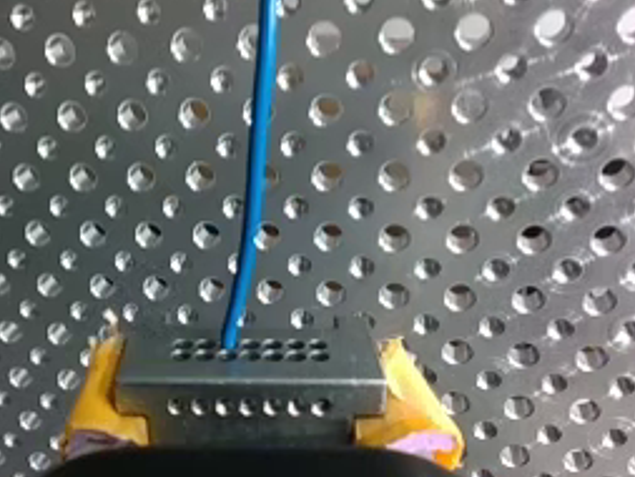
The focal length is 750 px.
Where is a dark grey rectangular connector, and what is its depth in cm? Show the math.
Location: (277, 392)
Opposite edges: (116, 385), (385, 385)
Apparent size = 385 − 116 = 269 px
Actual size ≈ 4.2 cm
Distance from the camera = focal length × actual size ÷ apparent size = 750 × 4.2 ÷ 269 = 11.7 cm
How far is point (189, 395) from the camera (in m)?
0.119
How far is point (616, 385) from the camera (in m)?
0.242
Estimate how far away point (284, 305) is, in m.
0.253
